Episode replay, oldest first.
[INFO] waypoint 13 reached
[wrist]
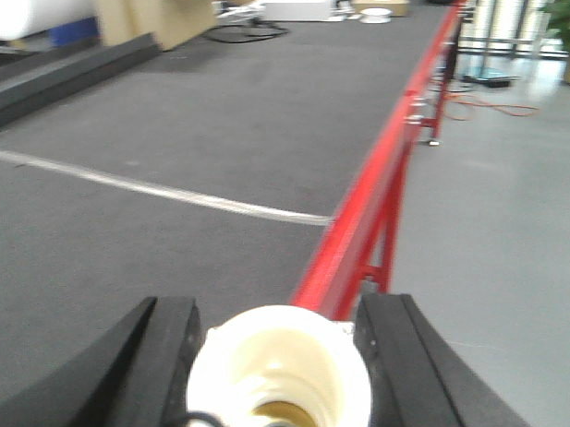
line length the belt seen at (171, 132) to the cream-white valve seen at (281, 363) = 97.3 centimetres
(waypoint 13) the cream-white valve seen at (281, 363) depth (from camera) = 14.2 centimetres
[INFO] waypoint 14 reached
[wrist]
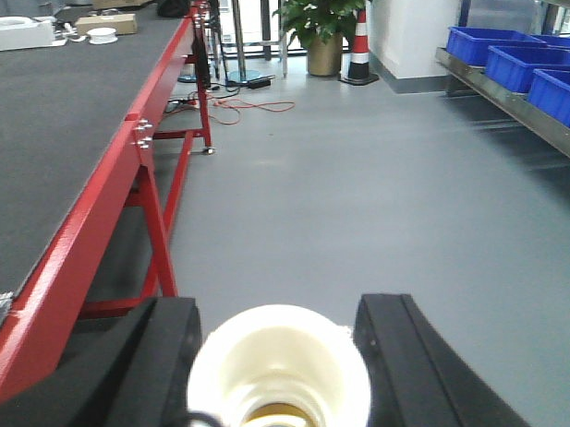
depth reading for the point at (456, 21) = 287.7 centimetres
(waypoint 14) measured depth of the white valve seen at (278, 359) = 14.8 centimetres
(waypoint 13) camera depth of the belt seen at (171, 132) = 105.0 centimetres
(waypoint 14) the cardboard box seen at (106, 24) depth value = 181.5 centimetres
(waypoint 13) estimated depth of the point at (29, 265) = 66.6 centimetres
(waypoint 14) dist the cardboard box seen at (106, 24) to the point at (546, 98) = 188.5 centimetres
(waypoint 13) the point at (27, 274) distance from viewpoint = 65.1 centimetres
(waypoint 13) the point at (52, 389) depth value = 7.9 centimetres
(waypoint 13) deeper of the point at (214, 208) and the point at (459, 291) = the point at (459, 291)
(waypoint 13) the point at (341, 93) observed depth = 121.9 centimetres
